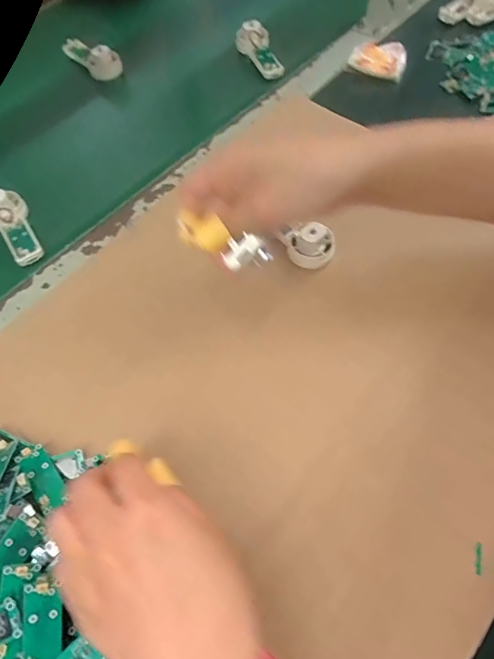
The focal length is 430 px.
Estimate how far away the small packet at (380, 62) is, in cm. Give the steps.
Endpoints: (347, 62), (406, 62)
True size ≈ 7.0 cm
Size in pixels = 406 − 347 = 59 px
Distance from the camera = focal length × true size / size in pixels = 430 × 7.0 / 59 = 51.0 cm
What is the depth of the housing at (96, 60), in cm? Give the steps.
Endpoints: (68, 38), (116, 78)
True size ≈ 8.1 cm
Size in pixels = √((116 − 68)² + (78 − 38)²) = 62 px
Distance from the camera = focal length × true size / size in pixels = 430 × 8.1 / 62 = 56.2 cm
